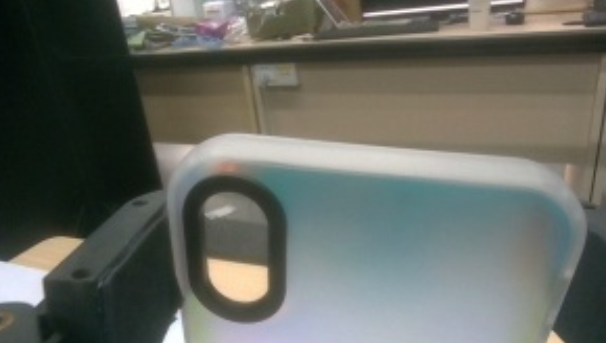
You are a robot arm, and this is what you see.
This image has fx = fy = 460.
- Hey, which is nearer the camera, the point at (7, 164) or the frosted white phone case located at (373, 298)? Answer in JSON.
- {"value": "frosted white phone case located at (373, 298)"}
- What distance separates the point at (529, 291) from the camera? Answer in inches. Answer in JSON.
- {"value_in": 3}
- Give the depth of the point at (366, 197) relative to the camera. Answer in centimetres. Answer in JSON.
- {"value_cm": 7}
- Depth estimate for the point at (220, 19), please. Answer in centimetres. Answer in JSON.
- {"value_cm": 195}
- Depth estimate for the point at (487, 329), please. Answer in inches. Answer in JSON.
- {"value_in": 3}
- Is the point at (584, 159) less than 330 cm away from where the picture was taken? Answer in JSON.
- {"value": true}
